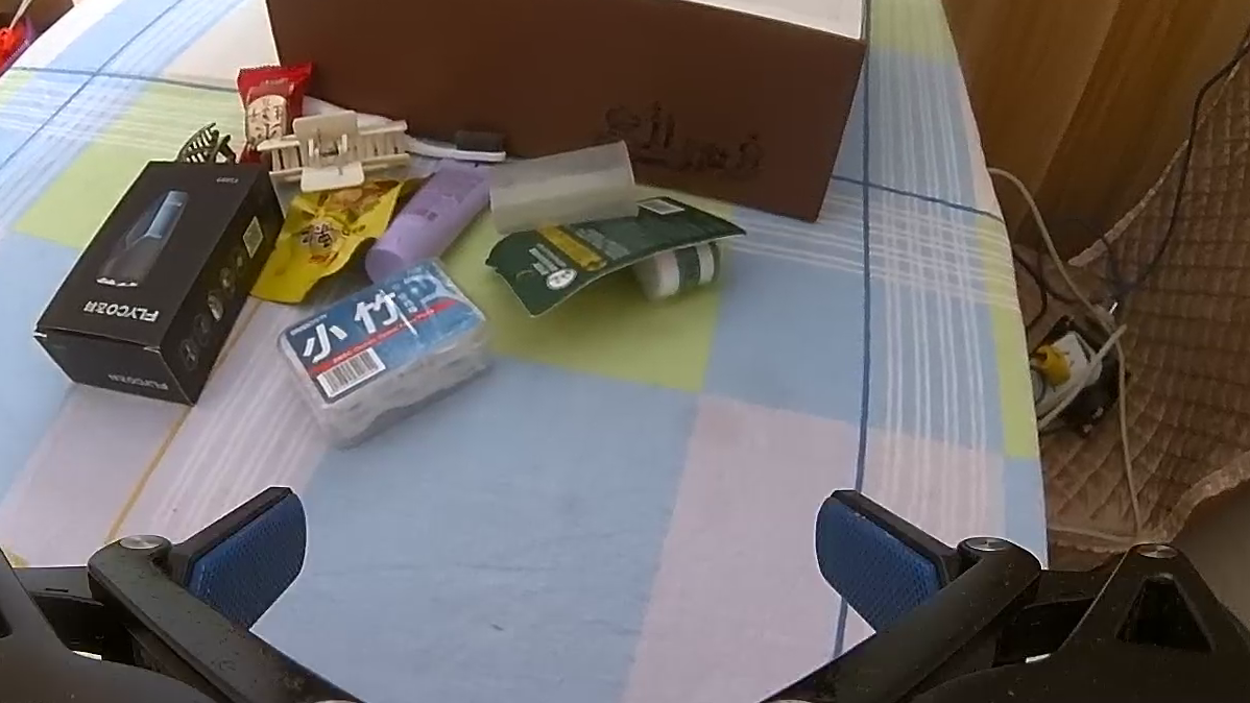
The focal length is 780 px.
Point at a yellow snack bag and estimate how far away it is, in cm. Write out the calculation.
Location: (329, 224)
Opposite edges: (251, 291), (378, 180)
Size in the image = sqrt((378 - 251)**2 + (291 - 180)**2) = 169 px
Physical size ~ 9.1 cm
Depth = focal length * physical size / size in the image = 780 * 9.1 / 169 = 42.0 cm
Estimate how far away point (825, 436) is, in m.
0.326
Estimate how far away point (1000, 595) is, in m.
0.073
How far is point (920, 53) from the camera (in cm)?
53.8
